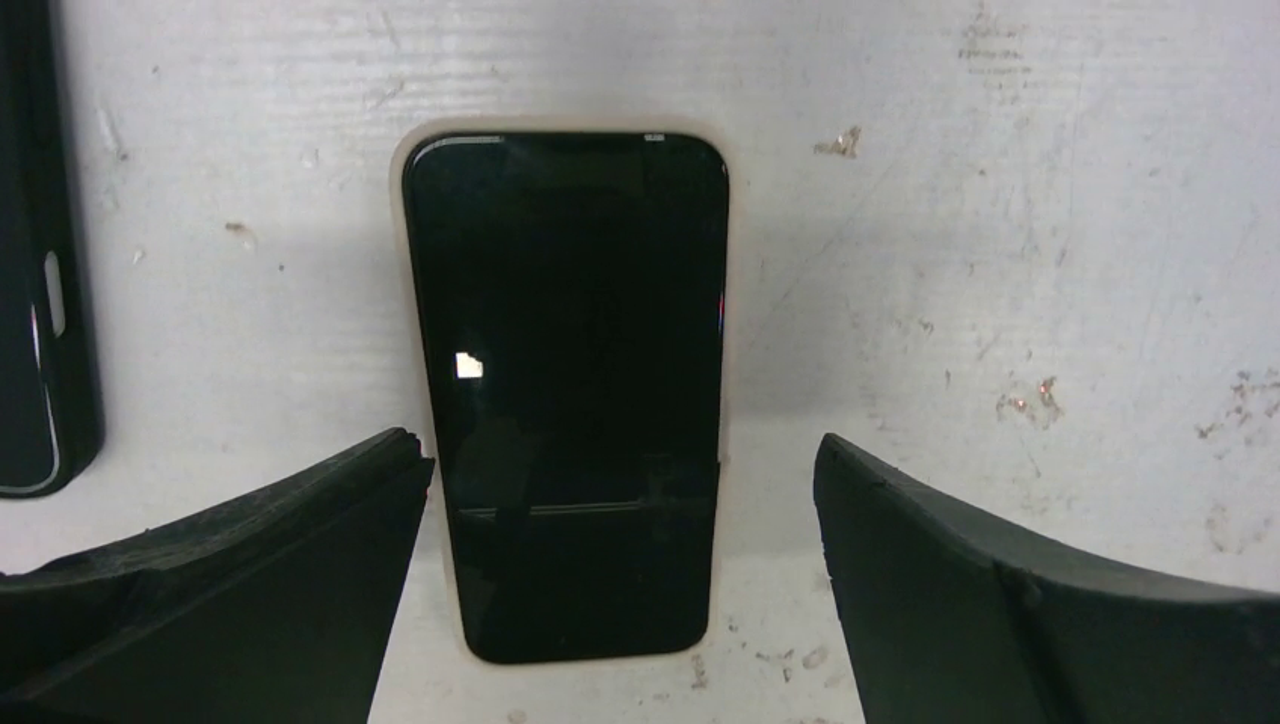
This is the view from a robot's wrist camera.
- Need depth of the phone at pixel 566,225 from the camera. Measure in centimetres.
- 14.1cm
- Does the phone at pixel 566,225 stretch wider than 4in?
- no
